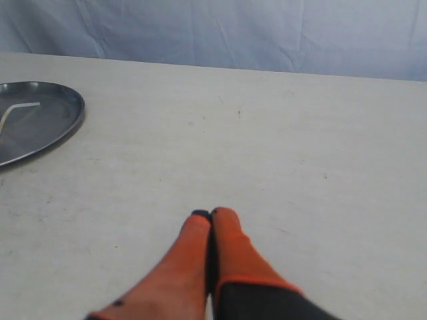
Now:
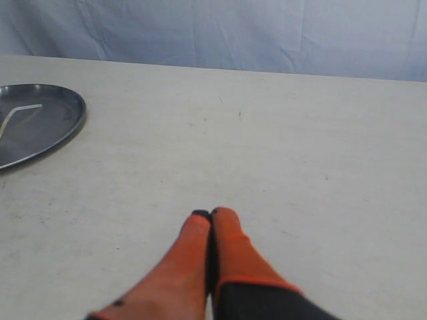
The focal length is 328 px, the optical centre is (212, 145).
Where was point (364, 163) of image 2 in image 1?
[363, 162]
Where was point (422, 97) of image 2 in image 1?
[421, 96]
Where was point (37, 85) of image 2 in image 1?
[36, 83]
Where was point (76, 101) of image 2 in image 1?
[75, 99]
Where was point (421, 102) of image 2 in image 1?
[420, 101]
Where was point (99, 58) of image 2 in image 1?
[98, 56]
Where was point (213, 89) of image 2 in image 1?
[213, 87]
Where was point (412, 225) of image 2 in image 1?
[411, 224]
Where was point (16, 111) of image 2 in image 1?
[13, 109]
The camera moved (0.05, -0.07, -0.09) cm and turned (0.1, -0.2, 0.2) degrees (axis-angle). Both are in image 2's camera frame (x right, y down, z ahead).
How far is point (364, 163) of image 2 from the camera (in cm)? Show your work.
Same point in image 1: (363, 162)
Lens distortion: small
Without the rotation = (363, 162) rotated by (-0.1, 0.2, -0.2) degrees = (364, 162)
Disparity in y = 162 - 163 = -1 px, too small to triangulate
Depth by eye ≈ 42.1 cm
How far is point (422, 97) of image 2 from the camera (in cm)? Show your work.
Same point in image 1: (421, 96)
Lens distortion: small
Without the rotation = (421, 96) rotated by (-0.1, 0.2, -0.2) degrees = (422, 96)
Disparity in y = 96 - 97 = -1 px, too small to triangulate
Depth by eye ≈ 55.9 cm
